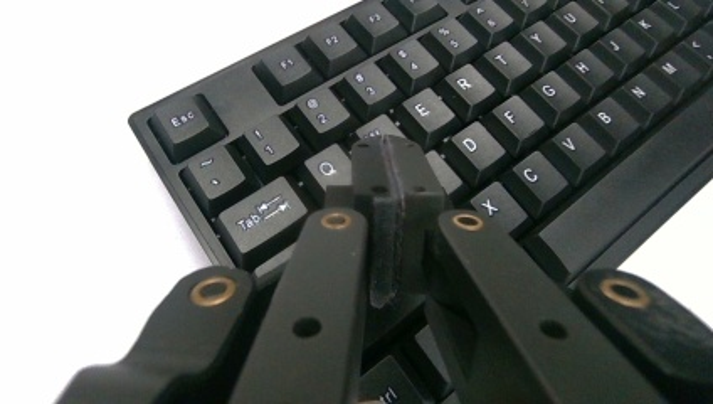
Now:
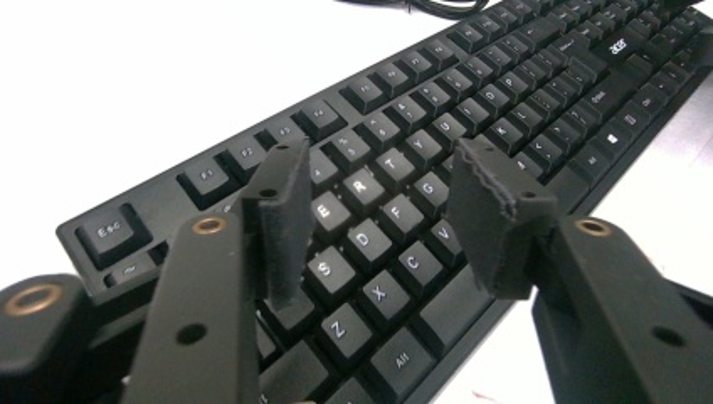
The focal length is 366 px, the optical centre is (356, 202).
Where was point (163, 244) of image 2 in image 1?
[241, 140]
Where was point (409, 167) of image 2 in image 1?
[525, 65]
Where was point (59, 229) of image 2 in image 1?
[131, 118]
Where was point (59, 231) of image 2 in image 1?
[131, 120]
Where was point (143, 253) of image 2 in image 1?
[220, 147]
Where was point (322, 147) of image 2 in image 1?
[419, 38]
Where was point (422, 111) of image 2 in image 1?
[541, 1]
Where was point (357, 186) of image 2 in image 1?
[461, 83]
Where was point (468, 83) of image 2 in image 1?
out of view
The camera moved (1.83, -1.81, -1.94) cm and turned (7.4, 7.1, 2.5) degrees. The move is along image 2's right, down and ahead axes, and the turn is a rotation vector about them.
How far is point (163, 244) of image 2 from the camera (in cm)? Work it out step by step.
Match in image 1: (241, 140)
Lens distortion: small
Without the rotation = (241, 140) rotated by (-7.4, -7.1, -2.5) degrees = (189, 192)
Shift in y = 192 - 244 = -52 px
Pixels from centre = 192 - 202 = -10 px
Depth = (focal length · move down - pixels from centre · move ahead) / shift = (366 · (-1.81) - (-10) · (-1.94)) / (-52) = (-662.46 - 19.4) / (-52) = -681.86 / (-52) = 13.1 cm
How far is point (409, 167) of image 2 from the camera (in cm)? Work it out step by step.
Match in image 1: (525, 65)
Lens distortion: small
Without the rotation = (525, 65) rotated by (-7.4, -7.1, -2.5) degrees = (463, 116)
Shift in x = 463 - 409 = 54 px
Pixels from centre = 463 - 356 = 107 px
Depth = (focal length · move right - pixels from centre · move ahead) / shift = (366 · 1.83 - 107 · (-1.94)) / 54 = (669.78 - (-207.58)) / 54 = 877.36 / 54 = 16.2 cm
